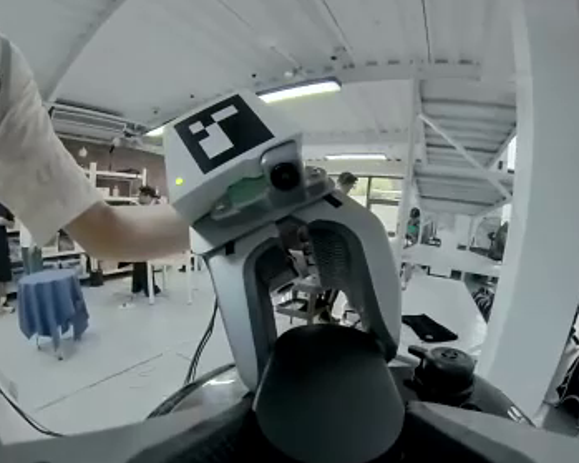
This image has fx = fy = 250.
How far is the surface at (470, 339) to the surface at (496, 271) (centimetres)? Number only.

43.0

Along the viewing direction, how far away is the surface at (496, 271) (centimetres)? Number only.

84.7

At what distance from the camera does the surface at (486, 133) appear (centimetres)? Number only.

131.3

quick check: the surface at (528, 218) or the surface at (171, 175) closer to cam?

surface at (171, 175)

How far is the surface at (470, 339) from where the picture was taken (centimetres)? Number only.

100.5

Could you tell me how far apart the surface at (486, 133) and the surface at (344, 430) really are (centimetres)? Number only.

189.7

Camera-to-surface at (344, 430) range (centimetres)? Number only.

7.3

